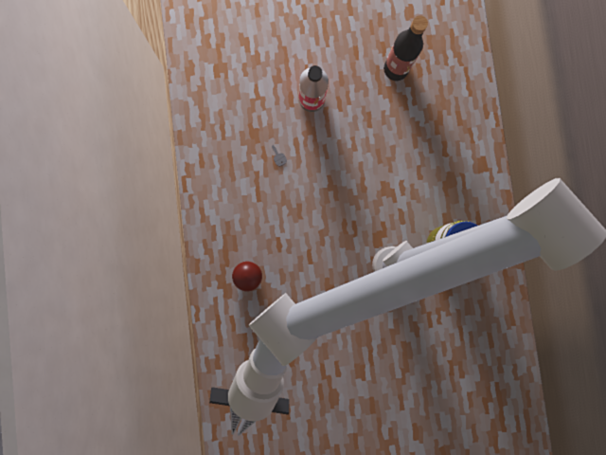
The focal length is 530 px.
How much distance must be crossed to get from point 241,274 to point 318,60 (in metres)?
0.535

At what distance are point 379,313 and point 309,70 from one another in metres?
0.630

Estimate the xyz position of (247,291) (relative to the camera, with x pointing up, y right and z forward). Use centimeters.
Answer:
(-14.0, -12.2, 116.7)

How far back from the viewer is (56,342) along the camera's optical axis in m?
0.896

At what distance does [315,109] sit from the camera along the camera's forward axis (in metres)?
1.229

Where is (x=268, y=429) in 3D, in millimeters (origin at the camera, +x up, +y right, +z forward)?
(-448, -77, 1180)

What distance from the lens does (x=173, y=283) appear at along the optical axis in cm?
185.4

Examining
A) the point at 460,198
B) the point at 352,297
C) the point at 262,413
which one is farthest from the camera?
the point at 460,198

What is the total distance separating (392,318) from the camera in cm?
120.8

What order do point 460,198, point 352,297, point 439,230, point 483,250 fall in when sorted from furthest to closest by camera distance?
point 460,198
point 439,230
point 352,297
point 483,250

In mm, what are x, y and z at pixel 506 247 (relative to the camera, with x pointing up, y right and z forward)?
(-21, 205, 536)

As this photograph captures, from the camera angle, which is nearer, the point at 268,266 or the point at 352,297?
the point at 352,297

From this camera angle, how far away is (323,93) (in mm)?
1137

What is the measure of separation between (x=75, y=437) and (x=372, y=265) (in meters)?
0.683

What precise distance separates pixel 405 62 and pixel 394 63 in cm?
3.5

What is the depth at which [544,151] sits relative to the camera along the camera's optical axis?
48.26 inches

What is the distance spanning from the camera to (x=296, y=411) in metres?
1.185

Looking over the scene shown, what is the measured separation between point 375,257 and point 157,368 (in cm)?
74.1

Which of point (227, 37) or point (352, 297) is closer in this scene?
point (352, 297)

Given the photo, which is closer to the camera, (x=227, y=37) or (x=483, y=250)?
(x=483, y=250)

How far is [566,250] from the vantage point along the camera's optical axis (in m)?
0.508

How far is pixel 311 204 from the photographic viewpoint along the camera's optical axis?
4.021 feet

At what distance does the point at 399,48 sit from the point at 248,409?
2.551ft
